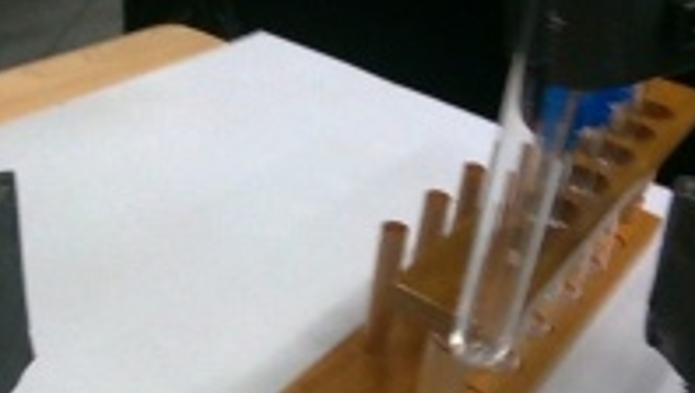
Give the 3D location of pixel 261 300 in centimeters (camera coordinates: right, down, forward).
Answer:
(-3.9, 4.6, 34.1)

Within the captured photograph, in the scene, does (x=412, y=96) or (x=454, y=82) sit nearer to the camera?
(x=412, y=96)

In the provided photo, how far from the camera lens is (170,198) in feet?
1.302

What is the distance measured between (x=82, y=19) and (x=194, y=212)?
200.2cm

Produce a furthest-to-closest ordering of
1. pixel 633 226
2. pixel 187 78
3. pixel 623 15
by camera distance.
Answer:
1. pixel 187 78
2. pixel 633 226
3. pixel 623 15

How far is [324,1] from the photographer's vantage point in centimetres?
121.7

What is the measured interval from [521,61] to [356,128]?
33.6cm

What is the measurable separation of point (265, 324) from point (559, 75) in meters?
0.207

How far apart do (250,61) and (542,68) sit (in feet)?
1.420

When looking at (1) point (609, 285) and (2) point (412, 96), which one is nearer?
(1) point (609, 285)

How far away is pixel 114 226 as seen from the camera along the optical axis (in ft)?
1.206

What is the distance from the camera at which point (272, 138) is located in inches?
18.43

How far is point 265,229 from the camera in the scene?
15.21 inches

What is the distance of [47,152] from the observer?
1.364 feet

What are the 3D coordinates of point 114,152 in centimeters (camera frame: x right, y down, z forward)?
(-13.5, -2.5, 42.7)

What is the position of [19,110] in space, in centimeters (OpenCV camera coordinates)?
(-22.0, -5.8, 48.9)

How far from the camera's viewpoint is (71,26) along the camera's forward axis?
2.121 meters

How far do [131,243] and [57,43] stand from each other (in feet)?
6.021

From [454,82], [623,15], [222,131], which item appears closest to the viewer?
[623,15]

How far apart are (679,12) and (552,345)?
207 millimetres

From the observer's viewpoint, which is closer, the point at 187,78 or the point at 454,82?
the point at 187,78

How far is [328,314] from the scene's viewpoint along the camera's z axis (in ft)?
1.113

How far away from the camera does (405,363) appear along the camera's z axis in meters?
0.298
